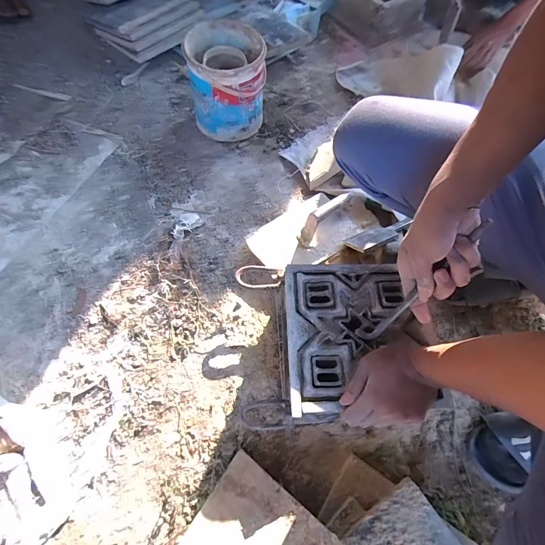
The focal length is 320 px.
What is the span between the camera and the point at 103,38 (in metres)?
0.899

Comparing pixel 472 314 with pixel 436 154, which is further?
pixel 472 314

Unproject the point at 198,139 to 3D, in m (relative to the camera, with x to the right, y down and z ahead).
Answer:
(-0.190, -0.341, 0.822)

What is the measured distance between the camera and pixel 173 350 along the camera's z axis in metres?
0.597

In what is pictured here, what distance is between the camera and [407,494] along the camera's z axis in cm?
45.0

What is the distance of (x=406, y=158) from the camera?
17.79 inches

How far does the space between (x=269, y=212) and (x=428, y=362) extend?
469 millimetres

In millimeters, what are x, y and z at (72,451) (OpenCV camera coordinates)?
(-321, 286, 512)

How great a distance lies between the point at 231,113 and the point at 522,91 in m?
0.582

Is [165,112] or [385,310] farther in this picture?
[165,112]

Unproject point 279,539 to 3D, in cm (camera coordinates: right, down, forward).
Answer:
(0.9, 35.6, 42.7)

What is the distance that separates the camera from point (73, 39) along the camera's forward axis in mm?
897

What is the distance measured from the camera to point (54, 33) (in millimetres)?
905

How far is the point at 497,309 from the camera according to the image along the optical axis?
645 millimetres

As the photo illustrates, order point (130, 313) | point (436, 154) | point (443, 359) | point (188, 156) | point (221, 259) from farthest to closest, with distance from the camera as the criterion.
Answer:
1. point (188, 156)
2. point (221, 259)
3. point (130, 313)
4. point (436, 154)
5. point (443, 359)

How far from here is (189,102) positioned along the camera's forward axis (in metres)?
0.871

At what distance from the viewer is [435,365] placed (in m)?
0.382

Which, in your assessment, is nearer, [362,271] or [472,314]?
[362,271]

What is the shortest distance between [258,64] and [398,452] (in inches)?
31.59

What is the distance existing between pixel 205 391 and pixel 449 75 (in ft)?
2.853

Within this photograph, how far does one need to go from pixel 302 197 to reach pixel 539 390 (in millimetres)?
612

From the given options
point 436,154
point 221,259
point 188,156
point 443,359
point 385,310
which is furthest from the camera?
point 188,156

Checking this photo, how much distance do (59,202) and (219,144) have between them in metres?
0.397
